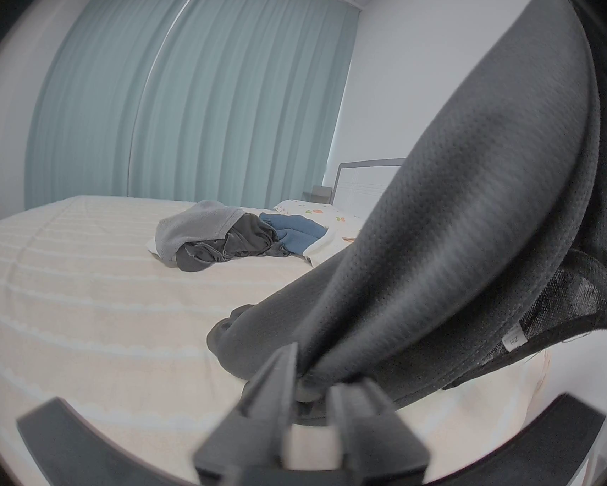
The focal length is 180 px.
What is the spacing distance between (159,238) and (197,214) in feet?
0.29

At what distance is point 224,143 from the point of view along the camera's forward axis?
1313 millimetres

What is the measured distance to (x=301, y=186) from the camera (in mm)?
1715

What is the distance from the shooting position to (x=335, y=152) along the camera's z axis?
60.22 inches

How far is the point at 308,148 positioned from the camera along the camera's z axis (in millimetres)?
1582

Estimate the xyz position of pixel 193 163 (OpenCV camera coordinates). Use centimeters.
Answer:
(-87.5, -63.8, 127.9)

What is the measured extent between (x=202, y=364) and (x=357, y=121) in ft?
5.22

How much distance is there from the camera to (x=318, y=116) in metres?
1.50

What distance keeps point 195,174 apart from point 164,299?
1.42m

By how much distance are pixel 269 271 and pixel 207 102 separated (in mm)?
1553

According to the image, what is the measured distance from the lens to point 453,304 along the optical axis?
0.147 ft

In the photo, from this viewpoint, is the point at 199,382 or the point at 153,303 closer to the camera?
the point at 199,382

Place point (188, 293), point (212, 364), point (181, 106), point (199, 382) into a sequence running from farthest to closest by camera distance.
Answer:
1. point (181, 106)
2. point (188, 293)
3. point (212, 364)
4. point (199, 382)

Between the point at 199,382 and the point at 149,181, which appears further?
the point at 149,181

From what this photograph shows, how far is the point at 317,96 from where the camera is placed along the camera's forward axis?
141.6cm

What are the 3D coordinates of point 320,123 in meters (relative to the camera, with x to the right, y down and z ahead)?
(0.145, -1.100, 1.523)

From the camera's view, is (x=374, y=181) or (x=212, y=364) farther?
(x=374, y=181)

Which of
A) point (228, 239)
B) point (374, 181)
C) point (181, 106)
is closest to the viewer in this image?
point (228, 239)

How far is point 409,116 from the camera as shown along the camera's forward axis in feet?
2.54

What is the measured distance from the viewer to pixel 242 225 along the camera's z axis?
16.58 inches

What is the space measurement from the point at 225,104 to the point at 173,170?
26.07 inches

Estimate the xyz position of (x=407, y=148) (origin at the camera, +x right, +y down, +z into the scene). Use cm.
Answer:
(52.5, -49.1, 80.7)

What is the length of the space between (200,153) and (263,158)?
511 millimetres
